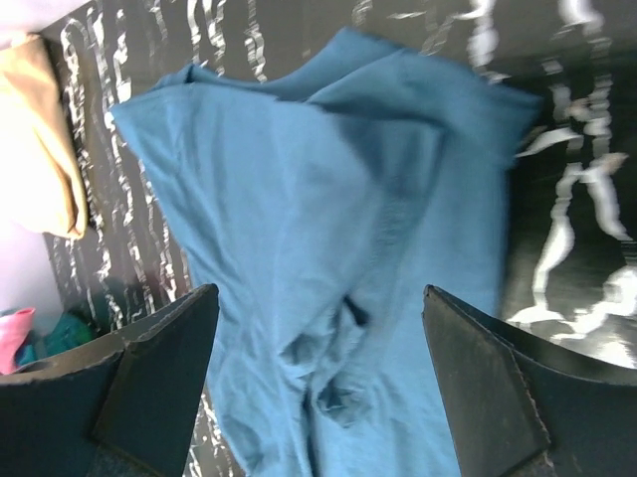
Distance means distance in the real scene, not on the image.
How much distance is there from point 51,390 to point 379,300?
0.163 m

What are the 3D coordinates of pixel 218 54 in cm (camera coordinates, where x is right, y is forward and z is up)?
(-6.9, 25.5, 12.5)

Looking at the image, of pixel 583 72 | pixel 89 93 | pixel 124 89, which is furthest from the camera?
pixel 89 93

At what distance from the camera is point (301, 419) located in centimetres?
27.3

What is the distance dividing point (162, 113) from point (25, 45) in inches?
11.02

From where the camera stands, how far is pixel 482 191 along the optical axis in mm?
154

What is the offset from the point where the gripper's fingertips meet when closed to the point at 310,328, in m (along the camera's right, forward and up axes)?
(-0.005, 0.071, -0.029)

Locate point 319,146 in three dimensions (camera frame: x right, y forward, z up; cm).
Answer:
(-0.1, 17.6, 4.4)

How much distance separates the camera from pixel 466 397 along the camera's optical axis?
0.342 feet

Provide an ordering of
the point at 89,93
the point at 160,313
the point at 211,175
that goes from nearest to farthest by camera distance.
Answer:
1. the point at 160,313
2. the point at 211,175
3. the point at 89,93

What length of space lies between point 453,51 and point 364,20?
0.048 meters

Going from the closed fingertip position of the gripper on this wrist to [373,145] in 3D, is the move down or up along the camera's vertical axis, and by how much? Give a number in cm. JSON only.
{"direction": "up", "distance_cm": 6.0}

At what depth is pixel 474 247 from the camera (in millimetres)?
165

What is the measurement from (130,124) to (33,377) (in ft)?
0.836

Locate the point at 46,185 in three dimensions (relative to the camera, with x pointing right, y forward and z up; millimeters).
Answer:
(-340, 474, 71)

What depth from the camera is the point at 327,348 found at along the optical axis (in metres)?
0.235

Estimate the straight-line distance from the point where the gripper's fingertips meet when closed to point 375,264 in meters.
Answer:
0.054

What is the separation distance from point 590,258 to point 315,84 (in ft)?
0.489

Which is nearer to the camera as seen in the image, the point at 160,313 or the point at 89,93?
the point at 160,313

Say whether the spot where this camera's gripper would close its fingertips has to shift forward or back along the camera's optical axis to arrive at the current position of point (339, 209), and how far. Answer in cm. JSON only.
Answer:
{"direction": "forward", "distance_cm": 3.1}

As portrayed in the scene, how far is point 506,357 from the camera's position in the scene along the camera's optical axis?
82mm

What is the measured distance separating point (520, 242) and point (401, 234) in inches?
1.98

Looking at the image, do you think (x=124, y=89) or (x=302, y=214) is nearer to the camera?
(x=302, y=214)

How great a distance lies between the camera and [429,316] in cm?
14.1

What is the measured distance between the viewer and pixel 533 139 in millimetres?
152

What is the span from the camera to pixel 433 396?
204 millimetres

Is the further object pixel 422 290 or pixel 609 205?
pixel 422 290
